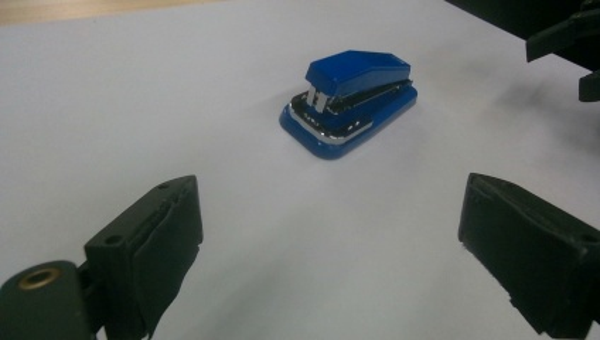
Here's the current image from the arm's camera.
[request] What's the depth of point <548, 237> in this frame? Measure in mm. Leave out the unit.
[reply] 64
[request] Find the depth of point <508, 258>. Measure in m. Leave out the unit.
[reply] 0.075
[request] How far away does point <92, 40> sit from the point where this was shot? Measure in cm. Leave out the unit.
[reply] 24.9
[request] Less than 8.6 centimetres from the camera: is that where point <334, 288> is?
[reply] nope
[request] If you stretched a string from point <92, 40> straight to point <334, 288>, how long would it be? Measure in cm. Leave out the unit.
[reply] 26.7
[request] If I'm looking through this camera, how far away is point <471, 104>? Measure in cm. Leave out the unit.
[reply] 31.0
